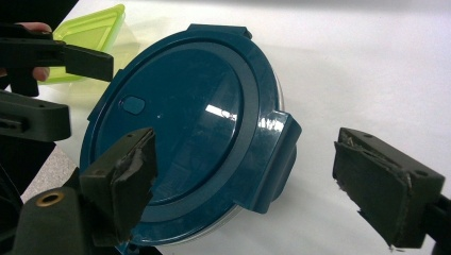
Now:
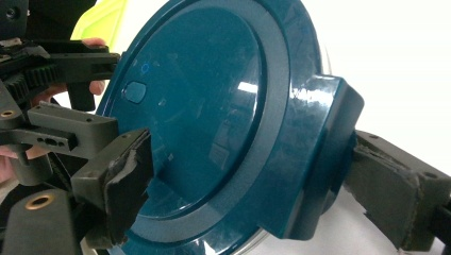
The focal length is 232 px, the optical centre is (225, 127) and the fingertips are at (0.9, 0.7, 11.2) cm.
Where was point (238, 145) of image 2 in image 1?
[221, 151]
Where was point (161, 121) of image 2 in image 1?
[159, 131]
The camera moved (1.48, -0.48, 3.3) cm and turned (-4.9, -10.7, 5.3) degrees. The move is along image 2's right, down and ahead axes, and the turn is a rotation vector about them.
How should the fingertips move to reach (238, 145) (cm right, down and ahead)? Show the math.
In image 1: (221, 151)
Lens distortion: small
Corrected for the turn = (221, 151) rotated by (4.9, 10.7, -5.3) degrees = (266, 130)
Shift in x = 266 − 238 = 28 px
Pixels from centre = 266 − 225 = 41 px
Depth = (focal length × move right − pixels from centre × move ahead) / shift = (232 × 1.48 − 41 × 3.3) / 28 = (343.36 − 135.3) / 28 = 208.06 / 28 = 7.4 cm
Right of the camera = (x − centre x) × depth / focal length = (238 − 225) × 7.4 / 232 = 0.4 cm
Down from the camera = (y − centre y) × depth / focal length = (145 − 127) × 7.4 / 232 = 0.6 cm
Offset = (right, down, depth) − fingertips = (0.4, 0.6, 7.4) − (0.9, 0.7, 11.2) = (-0.5, -0.1, -3.8) cm
Would the fingertips close on that exact spot? maybe
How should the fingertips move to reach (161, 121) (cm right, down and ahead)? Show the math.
In image 1: (159, 131)
Lens distortion: small
Corrected for the turn = (159, 131) rotated by (4.9, 10.7, -5.3) degrees = (204, 115)
Shift in x = 204 − 161 = 43 px
Pixels from centre = 204 − 225 = -21 px
Depth = (focal length × move right − pixels from centre × move ahead) / shift = (232 × 1.48 − (-21) × 3.3) / 43 = (343.36 − (-69.3)) / 43 = 412.66 / 43 = 9.6 cm
Right of the camera = (x − centre x) × depth / focal length = (161 − 225) × 9.6 / 232 = -2.6 cm
Down from the camera = (y − centre y) × depth / focal length = (121 − 127) × 9.6 / 232 = -0.2 cm
Offset = (right, down, depth) − fingertips = (-2.6, -0.2, 9.6) − (0.9, 0.7, 11.2) = (-3.5, -0.9, -1.6) cm
Would the fingertips close on that exact spot? maybe
